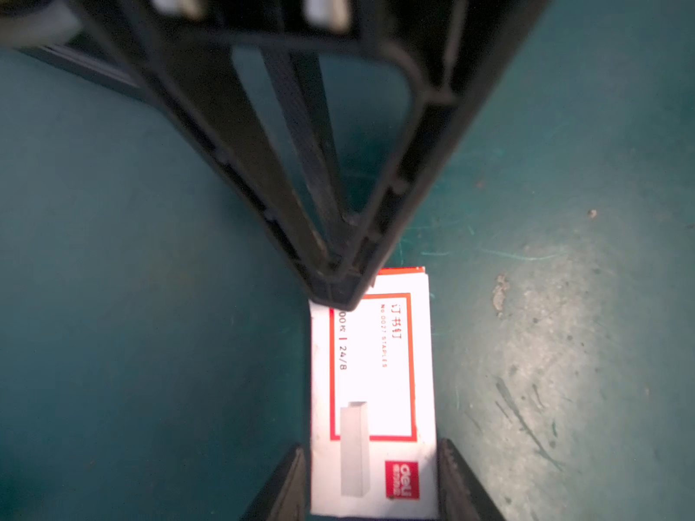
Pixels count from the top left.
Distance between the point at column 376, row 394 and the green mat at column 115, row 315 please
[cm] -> 10.8 centimeters
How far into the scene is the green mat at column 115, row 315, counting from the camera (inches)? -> 4.9 inches
